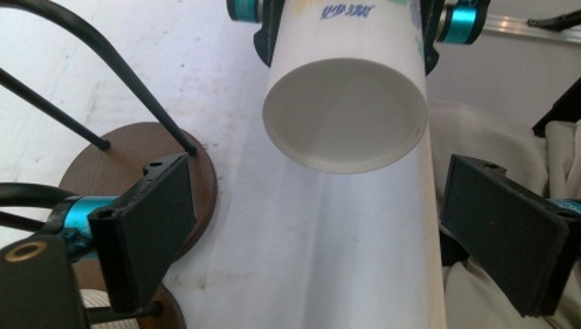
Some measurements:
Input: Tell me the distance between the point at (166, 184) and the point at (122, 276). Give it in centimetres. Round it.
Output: 3 centimetres
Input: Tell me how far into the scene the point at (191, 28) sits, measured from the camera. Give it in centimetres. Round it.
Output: 28 centimetres
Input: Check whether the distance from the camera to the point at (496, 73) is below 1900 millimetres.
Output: yes
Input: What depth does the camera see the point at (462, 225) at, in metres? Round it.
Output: 0.09 metres
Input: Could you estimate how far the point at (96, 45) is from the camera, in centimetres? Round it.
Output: 11 centimetres
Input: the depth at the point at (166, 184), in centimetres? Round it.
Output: 8 centimetres
